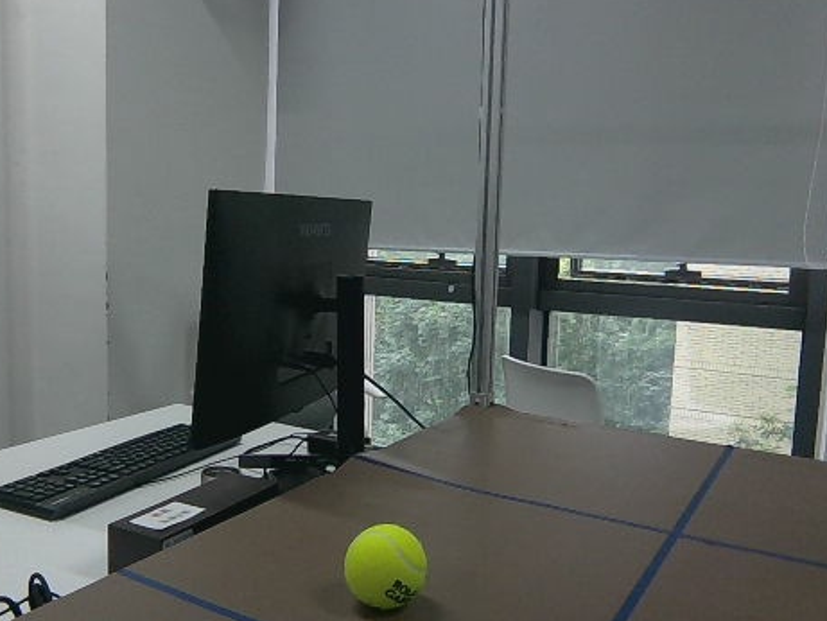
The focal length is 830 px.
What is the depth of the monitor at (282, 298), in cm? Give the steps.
True size ≈ 32.1 cm
Opposite edges: (277, 421), (288, 195)
Apparent size = √((288 − 277)² + (421 − 195)²) = 226 px
Depth = focal length × true size ÷ apparent size = 830 × 32.1 ÷ 226 = 117.9 cm
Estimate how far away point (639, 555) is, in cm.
81.6
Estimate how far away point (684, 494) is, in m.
0.997
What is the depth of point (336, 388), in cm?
124.7
